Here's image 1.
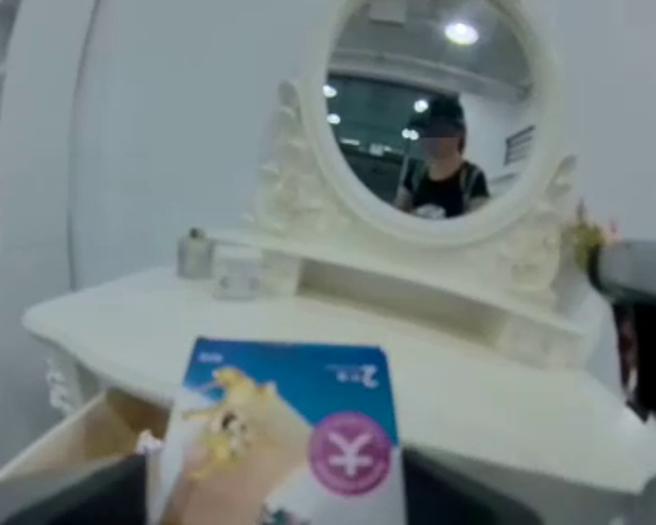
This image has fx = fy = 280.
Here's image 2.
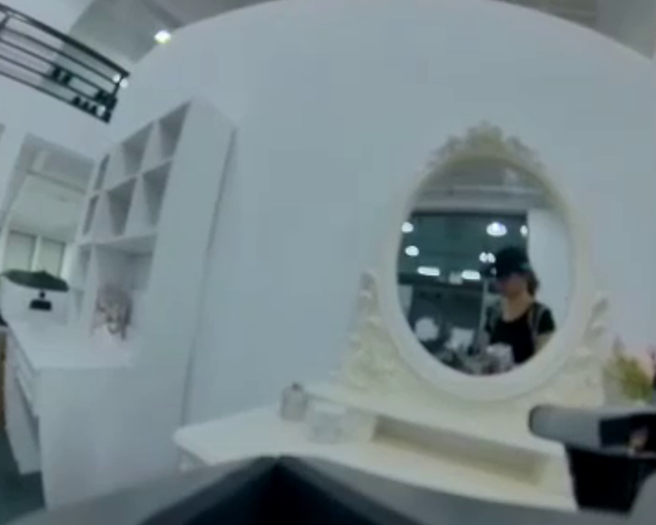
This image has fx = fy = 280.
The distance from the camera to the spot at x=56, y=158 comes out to 205.1cm.
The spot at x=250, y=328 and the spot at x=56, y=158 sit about 308.7cm from each other.
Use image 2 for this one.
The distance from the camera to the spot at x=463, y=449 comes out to 53.0cm.
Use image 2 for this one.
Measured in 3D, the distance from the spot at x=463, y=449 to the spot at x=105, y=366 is 105.8cm.
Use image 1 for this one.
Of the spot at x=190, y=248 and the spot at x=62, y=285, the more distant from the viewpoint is the spot at x=62, y=285.
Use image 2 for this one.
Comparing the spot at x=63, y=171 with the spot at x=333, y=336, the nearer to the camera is the spot at x=333, y=336.
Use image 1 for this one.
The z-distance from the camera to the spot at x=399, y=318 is 51.0cm.
